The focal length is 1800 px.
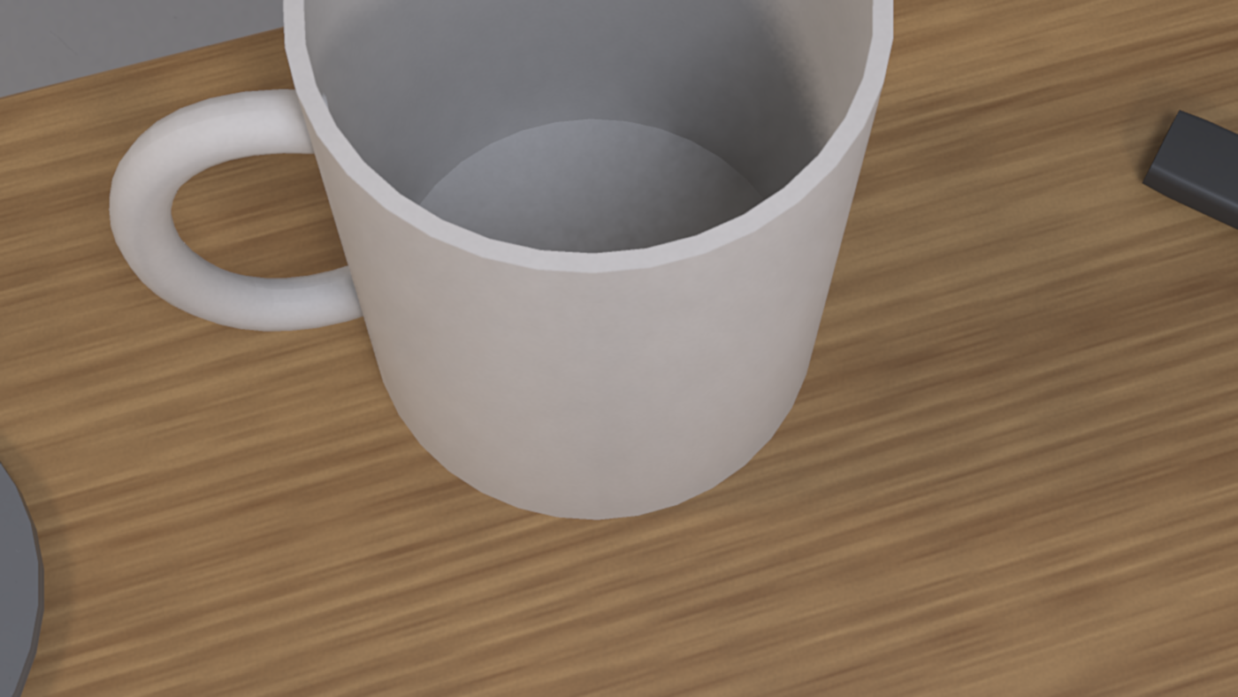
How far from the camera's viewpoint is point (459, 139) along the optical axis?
369mm

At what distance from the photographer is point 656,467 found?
12.91 inches

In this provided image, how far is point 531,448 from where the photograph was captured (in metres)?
0.318

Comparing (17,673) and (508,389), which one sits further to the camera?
(17,673)

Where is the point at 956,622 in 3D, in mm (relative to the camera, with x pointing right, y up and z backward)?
(64, -52, -343)

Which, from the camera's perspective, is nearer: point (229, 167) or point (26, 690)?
point (26, 690)

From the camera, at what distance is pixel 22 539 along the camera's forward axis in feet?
1.129

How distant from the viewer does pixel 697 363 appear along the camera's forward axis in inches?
11.32

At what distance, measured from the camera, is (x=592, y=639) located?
34.1 cm

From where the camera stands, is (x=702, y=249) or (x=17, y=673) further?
(x=17, y=673)

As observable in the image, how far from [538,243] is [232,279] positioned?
6.9 centimetres

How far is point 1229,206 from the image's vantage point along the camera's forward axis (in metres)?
0.370

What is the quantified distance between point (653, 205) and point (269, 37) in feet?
0.310

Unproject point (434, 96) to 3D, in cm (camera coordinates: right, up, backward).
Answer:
(-3.6, 4.9, -34.8)

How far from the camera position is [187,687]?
1.105 feet

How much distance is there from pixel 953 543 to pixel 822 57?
10.1 centimetres

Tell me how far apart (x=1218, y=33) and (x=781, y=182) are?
0.112 metres

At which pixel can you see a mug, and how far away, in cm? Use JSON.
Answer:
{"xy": [552, 170], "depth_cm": 37.7}
